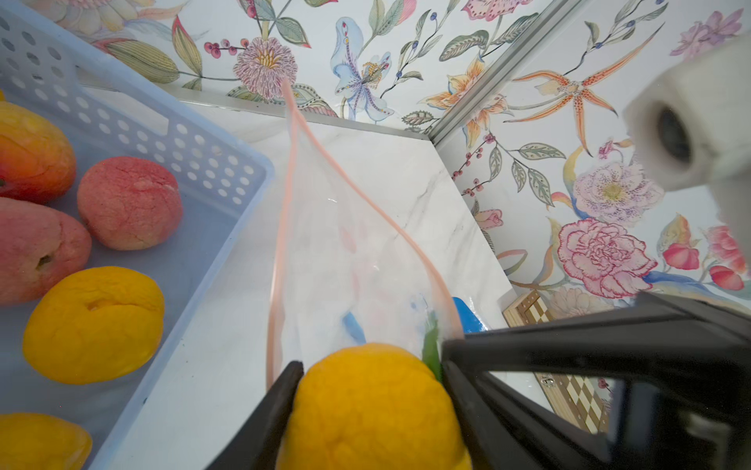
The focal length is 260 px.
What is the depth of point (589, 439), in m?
0.09
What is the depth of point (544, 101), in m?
0.56
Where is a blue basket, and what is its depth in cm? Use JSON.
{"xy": [223, 173], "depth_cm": 24.3}
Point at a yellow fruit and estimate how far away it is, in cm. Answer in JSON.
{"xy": [92, 335], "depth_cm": 14.6}
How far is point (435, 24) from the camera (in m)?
0.45
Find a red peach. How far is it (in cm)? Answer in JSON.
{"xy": [129, 194], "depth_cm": 19.0}
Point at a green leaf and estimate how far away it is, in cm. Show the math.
Location: (462, 43)
Edges: (442, 51), (488, 34)
Span in pixels = √((488 − 442)² + (51 − 34)²) = 49 px
Actual span ≈ 9.9 cm
Depth = focal length × actual span / span in pixels = 260 × 9.9 / 49 = 52.5 cm
